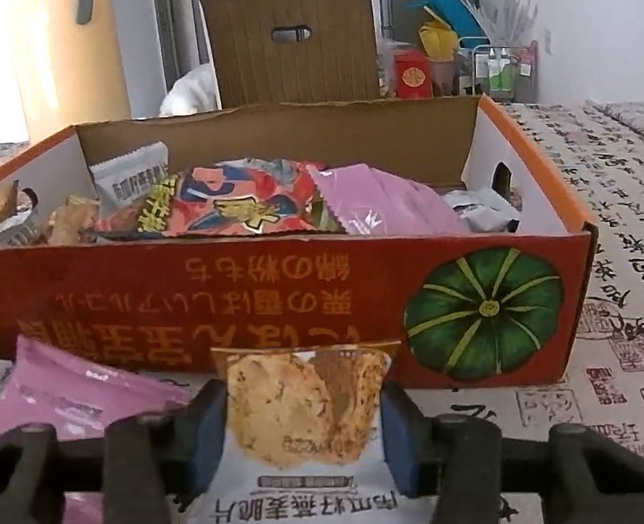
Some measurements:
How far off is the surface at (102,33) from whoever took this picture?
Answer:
Around 559 mm.
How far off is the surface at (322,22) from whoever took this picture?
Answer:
Around 1154 mm.
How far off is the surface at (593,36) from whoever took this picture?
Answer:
Around 1315 mm.
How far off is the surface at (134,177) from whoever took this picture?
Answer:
Around 249 mm.
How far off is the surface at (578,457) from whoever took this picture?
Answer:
Around 78 mm.
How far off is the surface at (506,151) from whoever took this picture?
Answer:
Around 291 mm.
